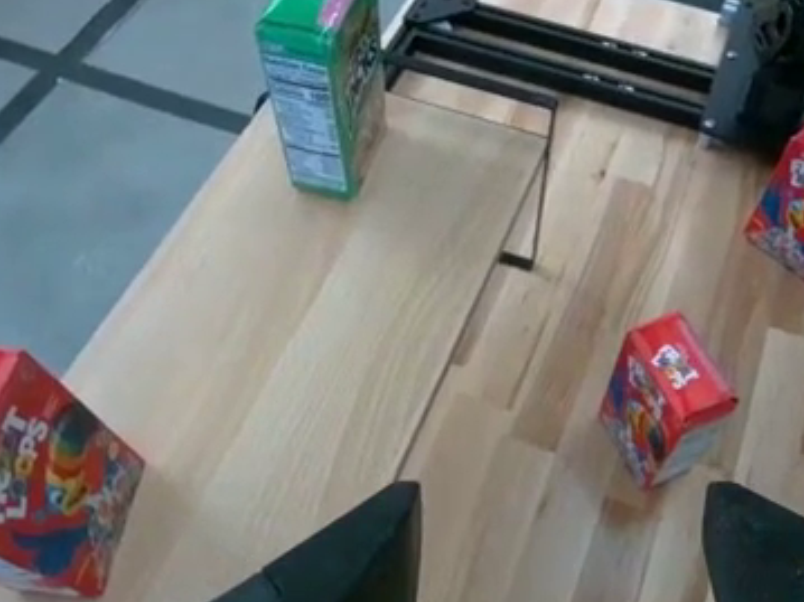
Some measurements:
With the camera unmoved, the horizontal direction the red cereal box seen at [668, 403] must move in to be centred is left.
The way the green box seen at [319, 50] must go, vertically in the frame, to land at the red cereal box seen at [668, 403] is down.
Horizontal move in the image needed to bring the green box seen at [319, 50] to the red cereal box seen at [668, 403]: right.
